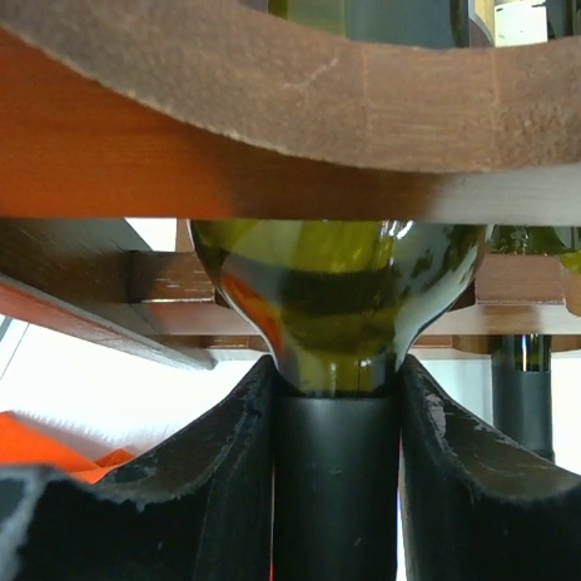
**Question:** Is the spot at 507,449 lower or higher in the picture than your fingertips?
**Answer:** Lower.

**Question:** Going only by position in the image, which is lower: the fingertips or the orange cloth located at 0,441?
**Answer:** The orange cloth located at 0,441.

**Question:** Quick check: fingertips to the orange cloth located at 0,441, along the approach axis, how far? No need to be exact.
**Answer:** About 3 centimeters.

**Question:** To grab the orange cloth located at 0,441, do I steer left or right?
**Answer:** Left.

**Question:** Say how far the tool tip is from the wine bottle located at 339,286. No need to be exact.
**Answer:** About 6 centimeters.

